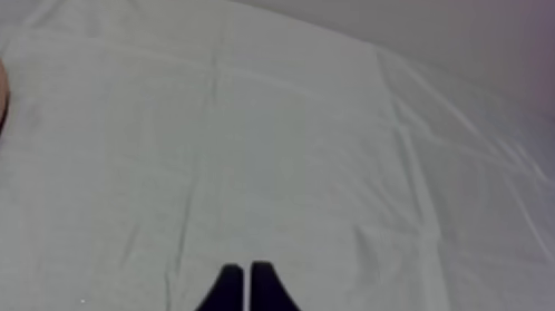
Operator: Need depth of the spot at pixel (234, 299) from the camera. Answer in cm. Leave out the unit.
Robot: 8
Operator: How much extra distance from the camera does the spot at pixel (396, 110) have compared with the spot at pixel (278, 220)? Answer in cm. Leave out the unit.
Robot: 17
Operator: From where this photo was taken, how far away is the spot at pixel (373, 55)? Answer in cm. Leave out the unit.
Robot: 60
Operator: Identify whichever of the spot at pixel (515, 191) and the spot at pixel (496, 129) lies farther from the camera.
Robot: spot at pixel (496, 129)
Operator: distance the spot at pixel (515, 191) and the spot at pixel (496, 129)
Answer in cm. Leave out the unit.
Robot: 13
Operator: Report the depth value at the spot at pixel (541, 168). Answer in cm. Leave out the unit.
Robot: 54
Operator: Q: distance between the spot at pixel (396, 110) and the spot at pixel (278, 220)? Answer in cm. Leave out the unit.
Robot: 25
